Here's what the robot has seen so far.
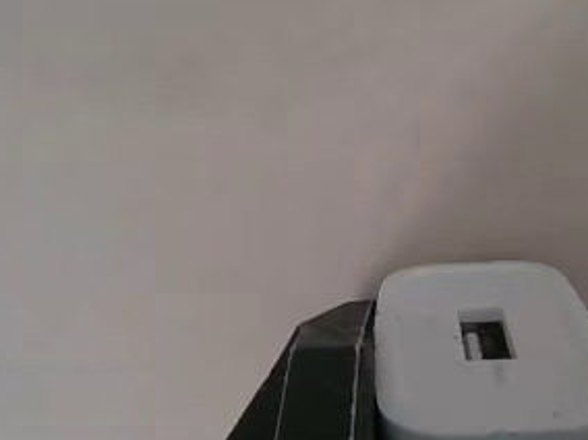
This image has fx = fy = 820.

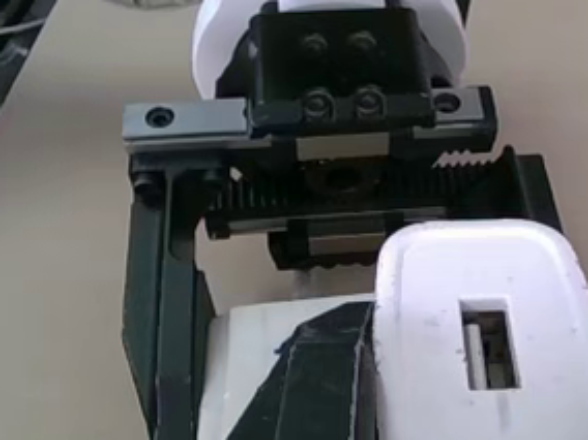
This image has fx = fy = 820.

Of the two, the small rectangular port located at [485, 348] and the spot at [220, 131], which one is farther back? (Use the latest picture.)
the spot at [220, 131]

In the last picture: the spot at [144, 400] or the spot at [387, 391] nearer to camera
the spot at [387, 391]

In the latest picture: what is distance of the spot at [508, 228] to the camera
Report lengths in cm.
9.1 centimeters

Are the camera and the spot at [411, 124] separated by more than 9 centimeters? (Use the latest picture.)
yes

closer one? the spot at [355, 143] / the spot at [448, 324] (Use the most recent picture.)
the spot at [448, 324]

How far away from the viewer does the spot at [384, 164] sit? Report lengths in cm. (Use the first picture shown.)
9.1 centimeters

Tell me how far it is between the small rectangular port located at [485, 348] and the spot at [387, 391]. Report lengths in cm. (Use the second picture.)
1.2 centimeters

